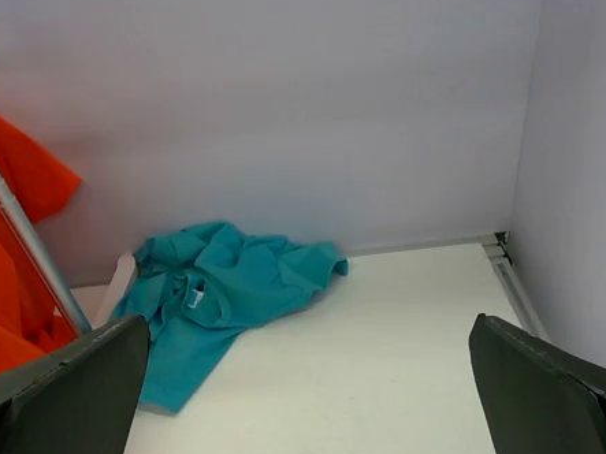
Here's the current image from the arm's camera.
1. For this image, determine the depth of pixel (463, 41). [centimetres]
67.8 centimetres.
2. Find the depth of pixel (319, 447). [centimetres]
57.2 centimetres.
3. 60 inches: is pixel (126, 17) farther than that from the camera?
Nope.
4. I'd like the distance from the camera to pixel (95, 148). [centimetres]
75.4 centimetres.
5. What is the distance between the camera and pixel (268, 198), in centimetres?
80.8 centimetres.
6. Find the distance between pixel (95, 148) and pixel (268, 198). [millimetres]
254 millimetres.
